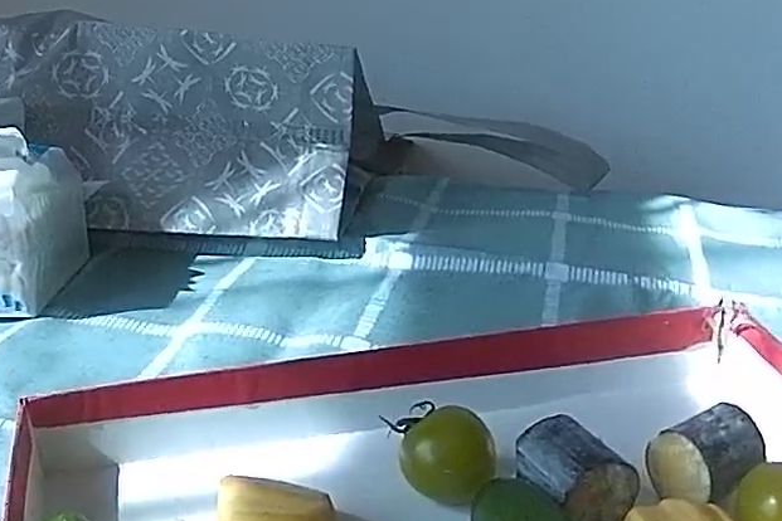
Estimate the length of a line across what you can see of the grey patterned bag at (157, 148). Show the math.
Physical size ≈ 12.3 cm
Edge pixels: (146, 230), (173, 31)
Apparent size = √((173 - 146)² + (230 - 31)²) = 201 px
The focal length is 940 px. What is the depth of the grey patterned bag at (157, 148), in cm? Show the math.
Depth = focal length · physical size / apparent size = 940 · 12.3 / 201 = 57.5 cm
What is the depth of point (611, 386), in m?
0.392
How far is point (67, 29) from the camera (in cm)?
55.6
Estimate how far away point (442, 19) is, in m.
0.785
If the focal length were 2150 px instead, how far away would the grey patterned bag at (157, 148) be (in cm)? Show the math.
Depth = focal length · physical size / apparent size = 2150 · 12.3 / 201 = 131.6 cm
